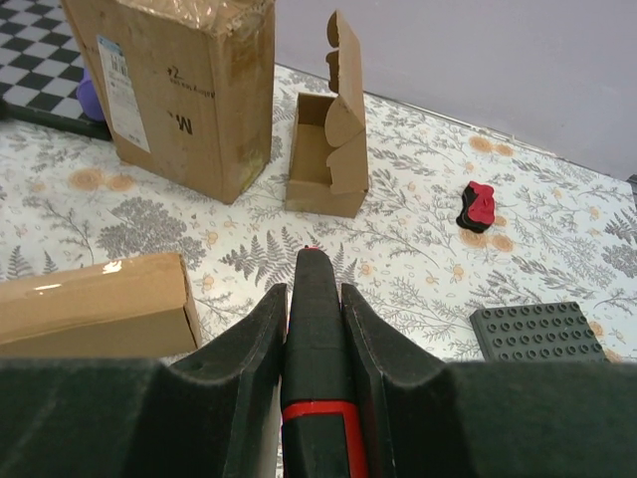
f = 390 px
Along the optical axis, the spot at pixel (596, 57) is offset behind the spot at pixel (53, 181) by 8.0 cm.
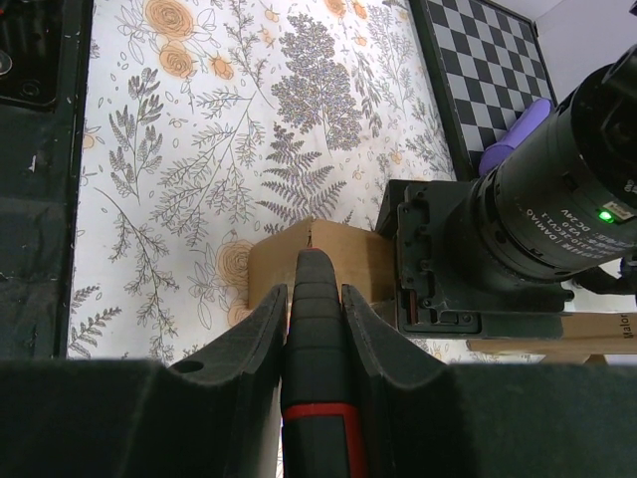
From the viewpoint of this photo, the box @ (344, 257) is 24.3 cm away.
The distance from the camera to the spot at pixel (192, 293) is 28.3 cm.
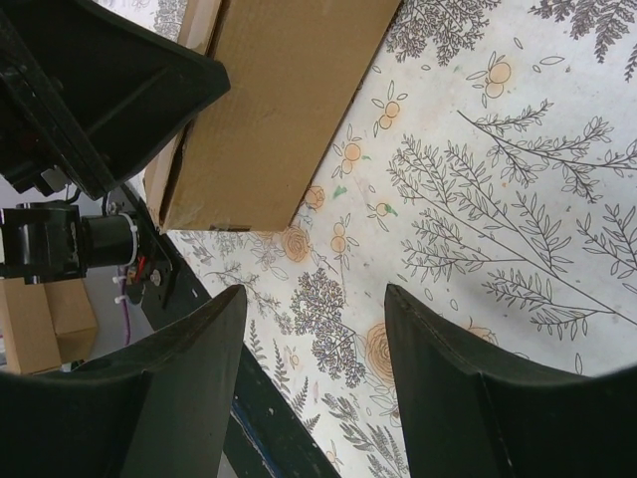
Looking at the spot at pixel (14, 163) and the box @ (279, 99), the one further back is the box @ (279, 99).
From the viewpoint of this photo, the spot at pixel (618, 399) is 3.8 cm away.
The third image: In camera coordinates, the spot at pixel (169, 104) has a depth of 16.4 cm.
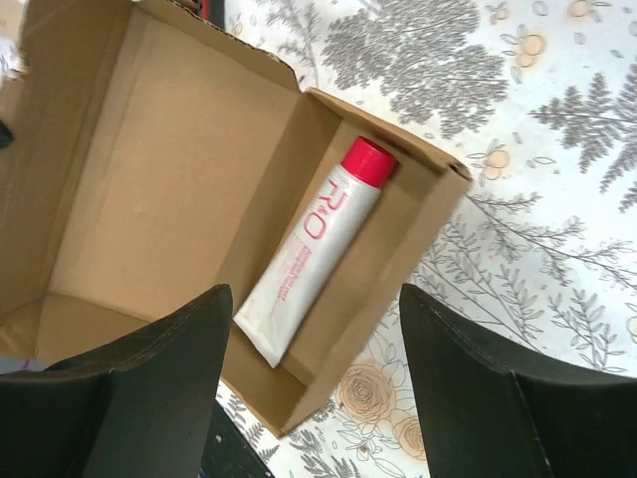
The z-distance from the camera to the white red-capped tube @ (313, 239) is 23.3 cm.
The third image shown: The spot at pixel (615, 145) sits 15.7 cm from the camera.
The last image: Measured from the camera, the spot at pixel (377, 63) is 24.2 cm away.
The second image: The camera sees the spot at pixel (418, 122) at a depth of 47.4 cm.
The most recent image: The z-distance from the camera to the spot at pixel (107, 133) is 20.1 cm.
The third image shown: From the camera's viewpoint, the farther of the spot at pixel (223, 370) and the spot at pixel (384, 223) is the spot at pixel (384, 223).
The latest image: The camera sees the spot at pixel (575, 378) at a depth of 6.3 cm.
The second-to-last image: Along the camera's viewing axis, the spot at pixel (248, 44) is 18.1 cm out.
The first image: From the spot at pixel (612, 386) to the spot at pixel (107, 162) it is 56.4 cm.
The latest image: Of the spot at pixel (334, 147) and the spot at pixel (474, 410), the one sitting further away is the spot at pixel (334, 147).
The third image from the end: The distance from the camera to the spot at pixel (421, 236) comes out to 21.7 cm.
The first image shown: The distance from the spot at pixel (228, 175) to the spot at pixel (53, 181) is 22.0 cm.
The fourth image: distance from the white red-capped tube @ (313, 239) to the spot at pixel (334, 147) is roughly 6.0 cm
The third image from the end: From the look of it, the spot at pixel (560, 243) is 13.8 cm from the camera.
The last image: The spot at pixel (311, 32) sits 26.3 cm from the camera.
